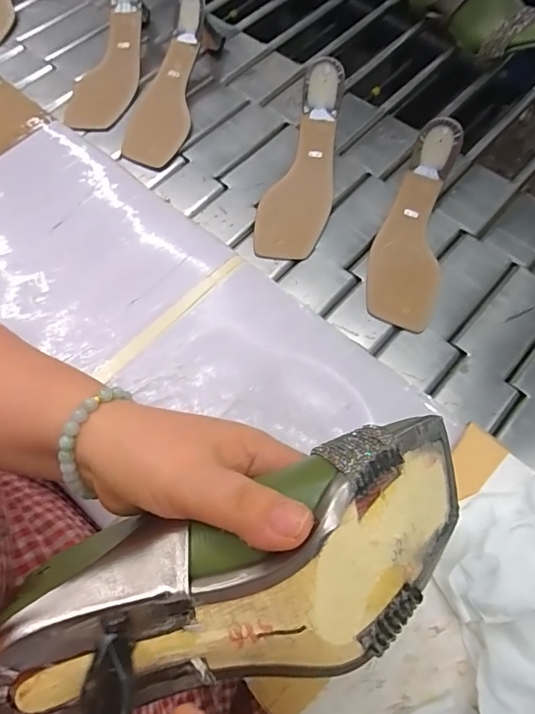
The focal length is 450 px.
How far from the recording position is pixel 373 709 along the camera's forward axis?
11.33 inches

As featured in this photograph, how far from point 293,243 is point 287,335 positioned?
0.132 meters

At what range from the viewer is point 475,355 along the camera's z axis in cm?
44.4

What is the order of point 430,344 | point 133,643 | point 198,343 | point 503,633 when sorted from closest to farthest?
point 133,643, point 503,633, point 198,343, point 430,344

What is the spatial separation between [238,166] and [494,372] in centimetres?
36.7

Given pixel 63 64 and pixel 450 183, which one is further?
pixel 63 64

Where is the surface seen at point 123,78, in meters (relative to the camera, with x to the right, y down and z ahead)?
(-0.192, -0.372, 0.608)

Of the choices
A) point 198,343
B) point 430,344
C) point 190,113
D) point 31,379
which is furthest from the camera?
point 190,113

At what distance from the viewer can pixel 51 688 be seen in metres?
0.176

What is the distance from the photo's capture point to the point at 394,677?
29.5 cm

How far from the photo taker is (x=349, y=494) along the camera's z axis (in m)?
0.183

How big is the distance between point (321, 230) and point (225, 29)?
1.263 ft

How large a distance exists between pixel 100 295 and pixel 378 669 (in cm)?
37.0

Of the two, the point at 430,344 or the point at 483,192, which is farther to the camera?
the point at 483,192

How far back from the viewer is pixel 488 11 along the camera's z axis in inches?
23.67

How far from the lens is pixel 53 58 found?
0.628m

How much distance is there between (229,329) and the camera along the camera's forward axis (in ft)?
1.343

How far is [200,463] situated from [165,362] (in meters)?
0.202

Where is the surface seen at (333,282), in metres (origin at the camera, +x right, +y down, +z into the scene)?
(0.070, -0.079, 0.482)

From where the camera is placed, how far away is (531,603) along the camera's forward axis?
0.920 ft

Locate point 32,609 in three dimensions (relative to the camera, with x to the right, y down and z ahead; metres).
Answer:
(-0.094, 0.100, 0.181)

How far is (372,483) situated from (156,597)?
10.0cm
